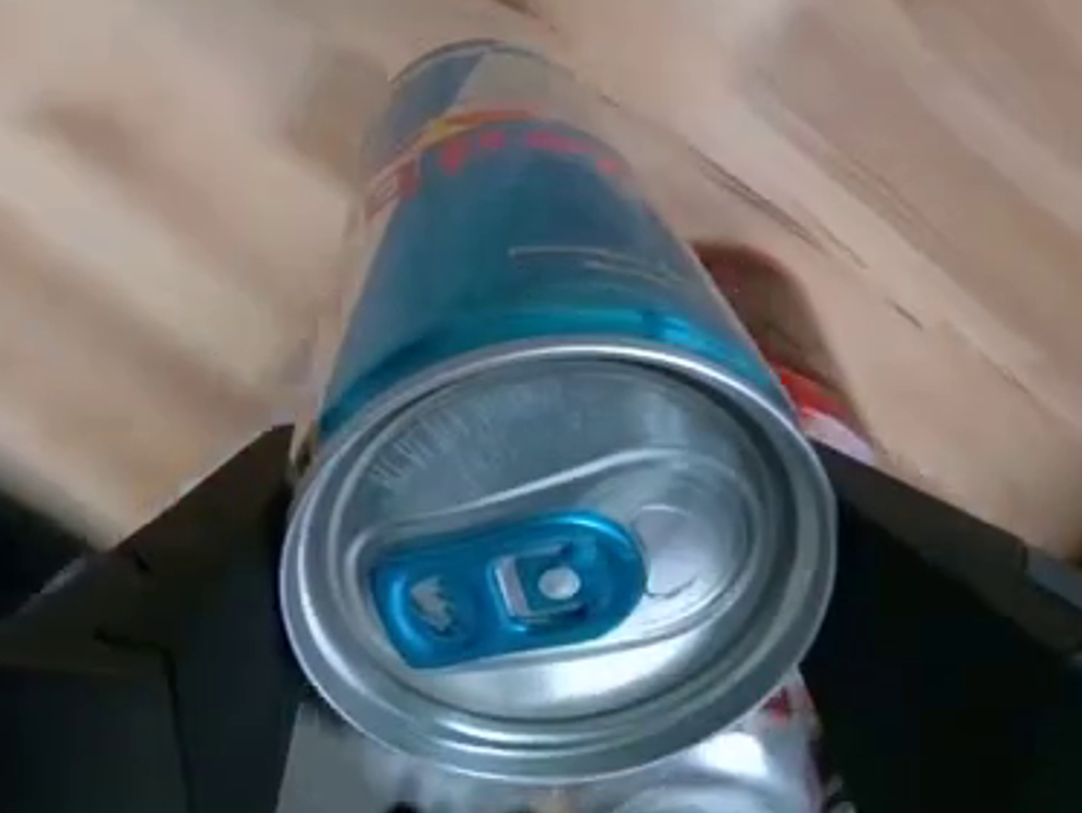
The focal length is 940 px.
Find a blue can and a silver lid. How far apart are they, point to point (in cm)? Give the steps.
Blue can: at (562, 539), depth ≈ 7.9 cm
Silver lid: at (594, 429), depth ≈ 7.9 cm
Gap across the image ≈ 1.0 cm
Depth gap = 7.9 − 7.9 = 0.0 cm
Straight-line distance = √(gap across the image² + depth gap²) = √(1.0² + 0.0²) = 1.0 cm
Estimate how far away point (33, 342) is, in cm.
35.6
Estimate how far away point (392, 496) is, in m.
0.080
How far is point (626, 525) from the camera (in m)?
0.081
